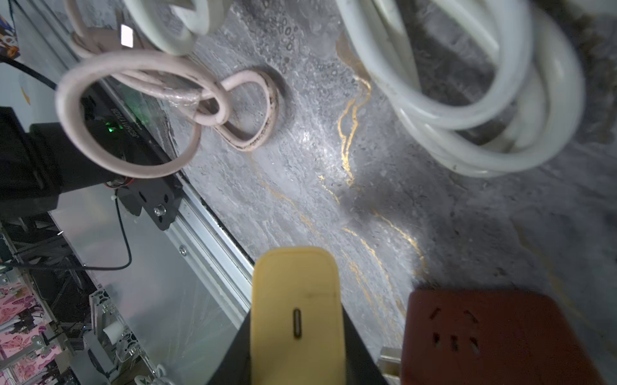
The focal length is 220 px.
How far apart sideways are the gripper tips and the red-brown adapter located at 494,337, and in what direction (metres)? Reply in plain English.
The sideways correction needed to align the end effector with the red-brown adapter located at 494,337 is 0.078 m to the right.
